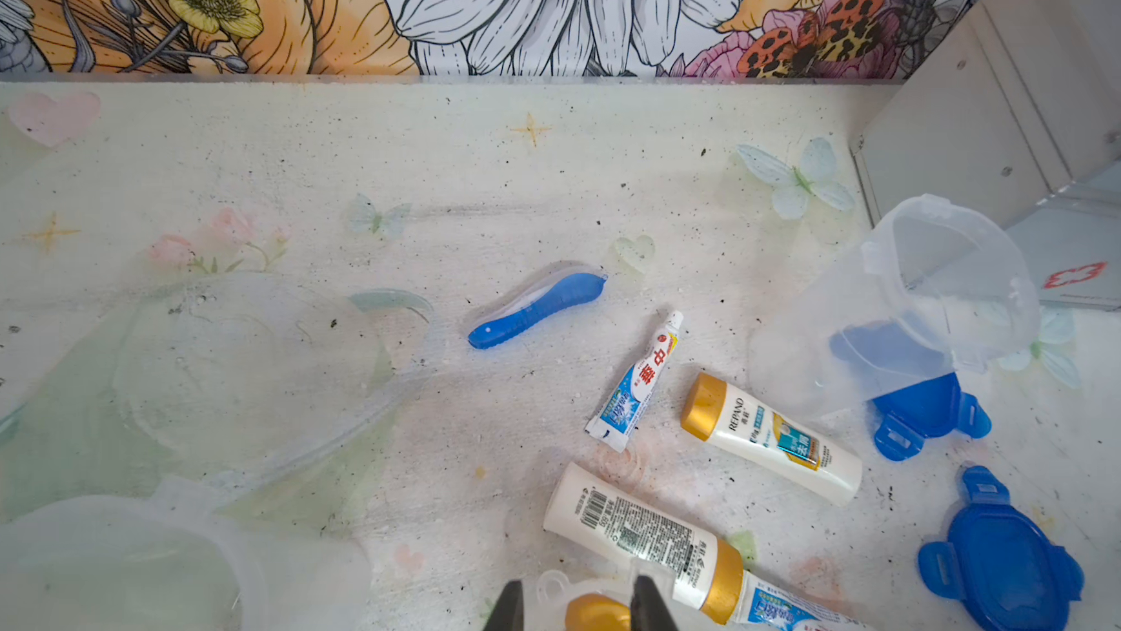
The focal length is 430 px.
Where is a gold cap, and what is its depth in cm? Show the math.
Position in the image: (705, 402)
Edge pixels: (693, 434), (714, 377)
Size in the image = sqrt((714 - 693)^2 + (434 - 377)^2) = 61 px
Actual size: about 3.9 cm
Distance = focal length * actual size / size in the image = 430 * 3.9 / 61 = 27.5 cm
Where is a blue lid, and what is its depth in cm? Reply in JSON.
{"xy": [998, 567], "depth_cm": 29.5}
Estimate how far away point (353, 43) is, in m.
0.36
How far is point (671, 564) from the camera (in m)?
0.24
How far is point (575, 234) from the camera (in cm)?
33.8
